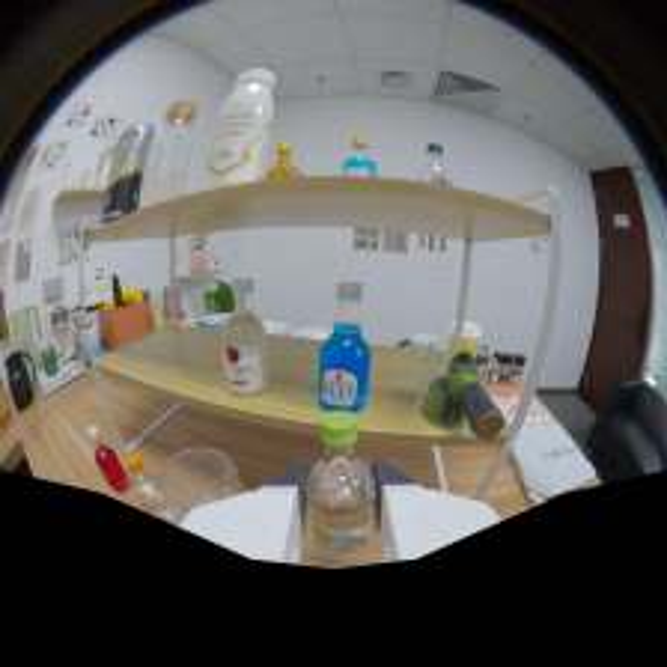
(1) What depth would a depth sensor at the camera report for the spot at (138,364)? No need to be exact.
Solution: The camera is 10 inches from the spot at (138,364).
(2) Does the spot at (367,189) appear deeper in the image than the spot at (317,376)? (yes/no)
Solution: no
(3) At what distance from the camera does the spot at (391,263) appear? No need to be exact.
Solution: Close to 74 inches.
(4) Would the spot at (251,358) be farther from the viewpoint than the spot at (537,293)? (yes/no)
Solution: no
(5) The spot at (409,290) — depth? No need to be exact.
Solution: Roughly 75 inches from the viewpoint.
